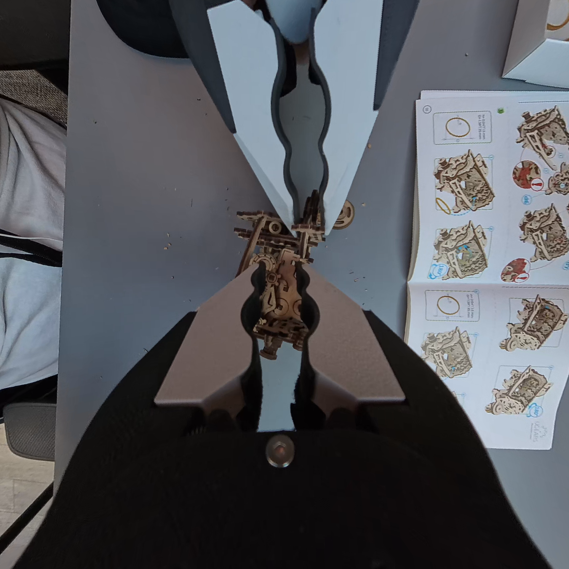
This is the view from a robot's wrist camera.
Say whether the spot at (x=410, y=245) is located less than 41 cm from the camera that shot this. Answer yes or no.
yes

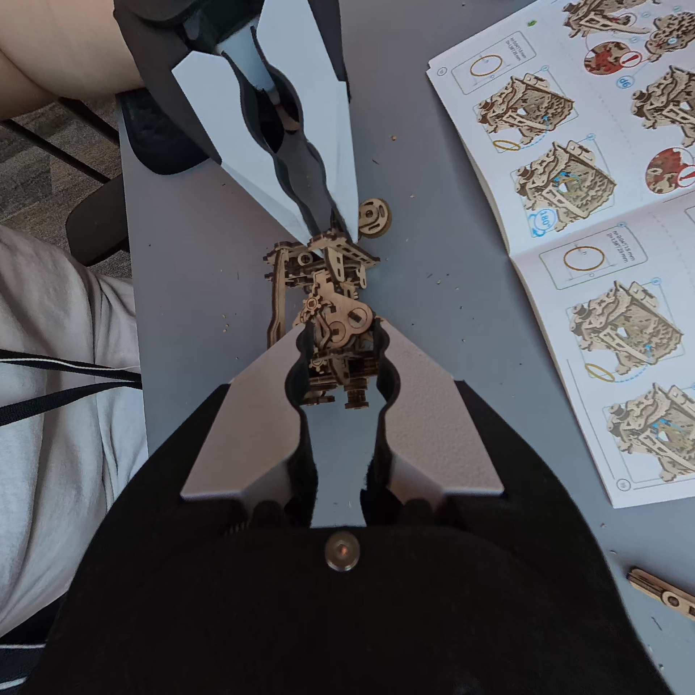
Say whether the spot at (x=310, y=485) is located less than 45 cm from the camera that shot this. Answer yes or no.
yes

